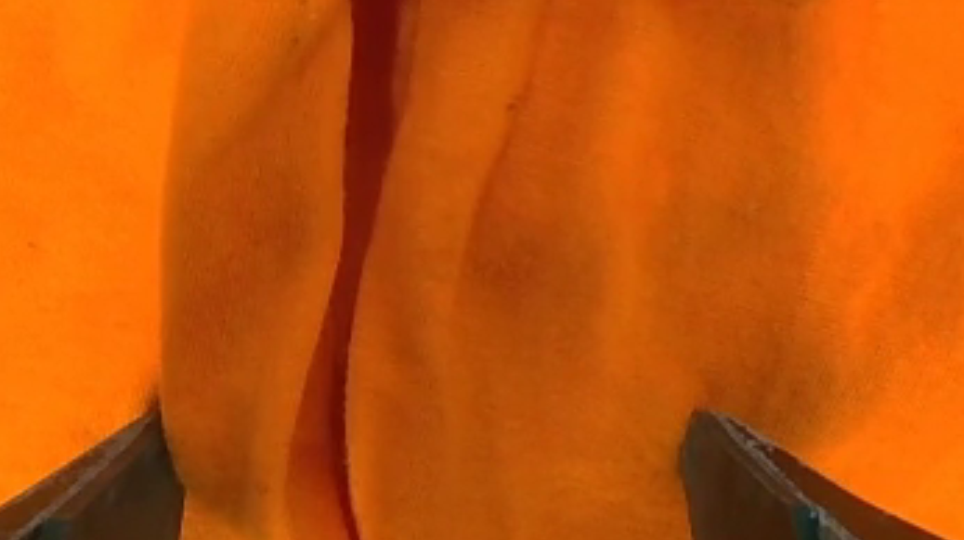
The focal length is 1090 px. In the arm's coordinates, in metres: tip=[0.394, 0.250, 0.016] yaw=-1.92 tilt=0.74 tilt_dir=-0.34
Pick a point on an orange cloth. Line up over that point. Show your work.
Orange cloth: pixel (472, 51)
Going straight down, the gripper lands at: (432, 444)
Offset right in the picture ≈ 0.006 m
Offset up in the picture ≈ 0.052 m
Picture right, in the arm's axes = (cos(yaw), sin(yaw)) = (cos(-1.92), sin(-1.92)) = (-0.342, -0.940)
Picture up, in the arm's axes = (-sin(yaw), cos(yaw)) = (0.940, -0.342)
Move = offset right · picture right + offset up · picture up = 0.006 · (-0.342, -0.940) + 0.052 · (0.940, -0.342) = (0.047, -0.023) m
Goal = tip + move = (0.394, 0.250) + (0.047, -0.023) = (0.441, 0.227) m
Distance to move = √(0.047² + (-0.023)²) = 0.052 m
Lined up before the move (within 0.02 m)? 0.052 ≥ 0.02, so no
